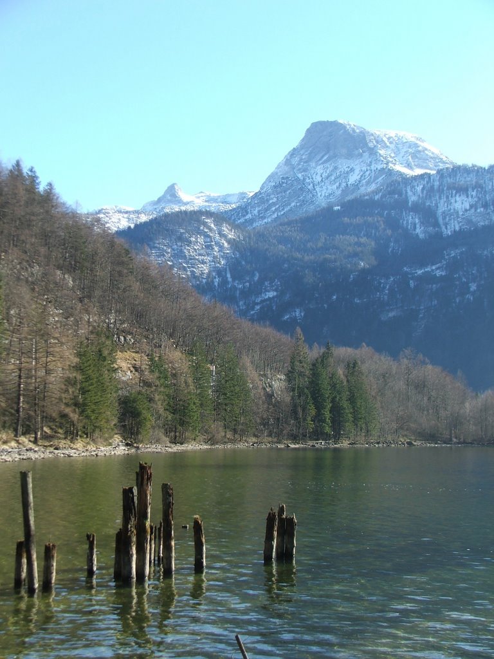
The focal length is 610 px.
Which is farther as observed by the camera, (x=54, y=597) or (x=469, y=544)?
(x=469, y=544)

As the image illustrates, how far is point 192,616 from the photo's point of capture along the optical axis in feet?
63.8

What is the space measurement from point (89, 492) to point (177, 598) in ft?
79.7

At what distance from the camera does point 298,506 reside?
42.6 meters

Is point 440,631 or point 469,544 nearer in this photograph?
point 440,631

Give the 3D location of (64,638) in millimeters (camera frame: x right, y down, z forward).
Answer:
(-5162, 8749, 17406)

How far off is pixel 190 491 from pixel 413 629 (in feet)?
101

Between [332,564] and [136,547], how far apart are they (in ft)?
30.0

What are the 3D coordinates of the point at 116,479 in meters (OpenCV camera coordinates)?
(-10.91, 12.58, 51.50)

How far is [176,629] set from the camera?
18.4 m

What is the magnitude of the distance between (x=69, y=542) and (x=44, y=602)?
861cm

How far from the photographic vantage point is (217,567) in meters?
25.3

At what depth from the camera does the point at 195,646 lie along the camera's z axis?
56.4 feet

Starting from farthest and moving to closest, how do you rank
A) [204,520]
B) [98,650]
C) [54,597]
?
[204,520] → [54,597] → [98,650]

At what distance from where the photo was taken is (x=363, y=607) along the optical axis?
817 inches

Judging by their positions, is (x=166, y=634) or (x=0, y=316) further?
(x=0, y=316)

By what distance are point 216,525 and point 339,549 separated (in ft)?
26.6

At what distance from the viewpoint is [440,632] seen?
18562 mm

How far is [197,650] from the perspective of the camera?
16.9 metres

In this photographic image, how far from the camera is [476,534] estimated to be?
34469mm

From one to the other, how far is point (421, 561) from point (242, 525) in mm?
10880

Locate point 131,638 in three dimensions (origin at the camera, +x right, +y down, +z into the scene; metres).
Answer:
(-3.32, 8.88, 17.70)

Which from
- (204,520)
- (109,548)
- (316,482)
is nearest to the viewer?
(109,548)
